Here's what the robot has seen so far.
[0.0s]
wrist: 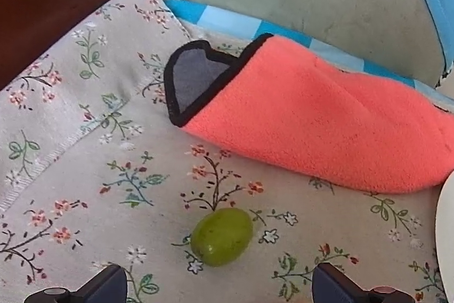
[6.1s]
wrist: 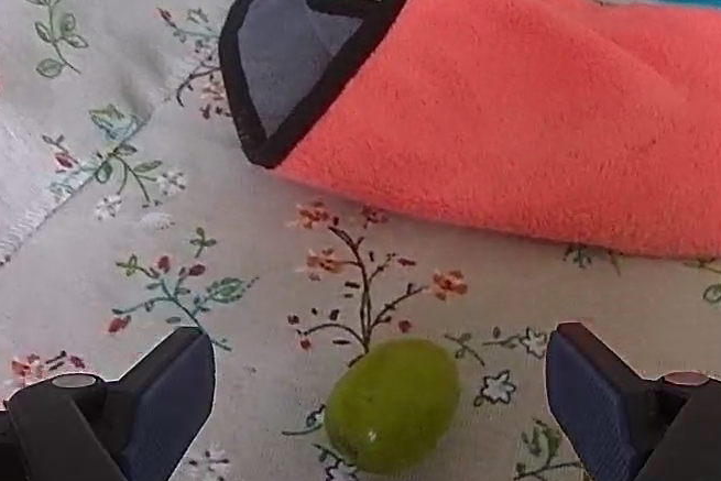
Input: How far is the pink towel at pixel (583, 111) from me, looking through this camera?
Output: 25.8 centimetres.
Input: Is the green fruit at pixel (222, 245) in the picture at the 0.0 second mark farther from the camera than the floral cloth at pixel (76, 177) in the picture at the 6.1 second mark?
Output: No.
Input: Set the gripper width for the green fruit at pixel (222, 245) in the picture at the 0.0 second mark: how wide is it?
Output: 3.6 centimetres.
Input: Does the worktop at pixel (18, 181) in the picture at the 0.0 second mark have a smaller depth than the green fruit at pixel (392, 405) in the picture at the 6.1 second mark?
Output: No.
